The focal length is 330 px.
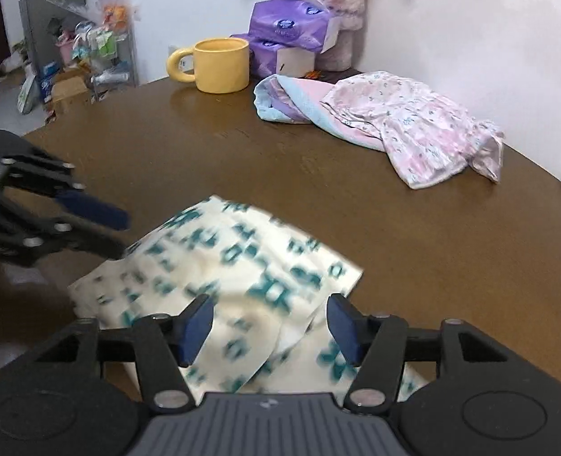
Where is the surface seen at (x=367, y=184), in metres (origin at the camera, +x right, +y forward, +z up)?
(0.098, 0.369, 0.049)

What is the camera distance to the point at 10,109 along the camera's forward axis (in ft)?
6.859

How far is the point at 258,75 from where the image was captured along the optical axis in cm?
55.6

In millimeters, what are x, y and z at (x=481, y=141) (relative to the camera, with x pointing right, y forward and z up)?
(263, 371, 111)

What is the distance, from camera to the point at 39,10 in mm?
1631

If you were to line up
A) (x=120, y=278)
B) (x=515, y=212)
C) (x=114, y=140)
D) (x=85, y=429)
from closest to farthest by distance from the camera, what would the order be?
1. (x=85, y=429)
2. (x=120, y=278)
3. (x=515, y=212)
4. (x=114, y=140)

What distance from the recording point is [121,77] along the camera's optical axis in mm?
1593

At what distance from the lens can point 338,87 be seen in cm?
45.8

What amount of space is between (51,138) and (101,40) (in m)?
1.339

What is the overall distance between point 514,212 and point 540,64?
0.279 metres

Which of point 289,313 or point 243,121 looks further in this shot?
point 243,121

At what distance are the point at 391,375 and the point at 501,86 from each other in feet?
1.976

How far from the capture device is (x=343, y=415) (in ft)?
0.170

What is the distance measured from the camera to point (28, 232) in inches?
6.14

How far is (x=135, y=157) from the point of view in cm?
38.4

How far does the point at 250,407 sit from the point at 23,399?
0.045 metres

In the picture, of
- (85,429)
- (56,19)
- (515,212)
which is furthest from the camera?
(56,19)

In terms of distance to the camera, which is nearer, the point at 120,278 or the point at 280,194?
the point at 120,278

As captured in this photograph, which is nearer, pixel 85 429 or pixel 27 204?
pixel 85 429

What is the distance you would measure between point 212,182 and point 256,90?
21.1 cm

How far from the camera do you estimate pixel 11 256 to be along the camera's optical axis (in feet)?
0.467

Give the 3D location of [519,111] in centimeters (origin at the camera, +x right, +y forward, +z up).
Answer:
(42.1, 45.1, 20.0)

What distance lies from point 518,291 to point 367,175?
21.5 centimetres
